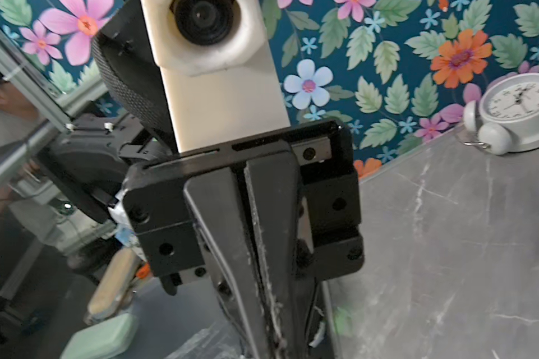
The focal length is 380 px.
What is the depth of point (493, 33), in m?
0.657
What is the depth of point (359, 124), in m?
0.738
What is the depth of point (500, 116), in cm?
56.1
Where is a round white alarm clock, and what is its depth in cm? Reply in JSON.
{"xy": [519, 118], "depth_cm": 54.0}
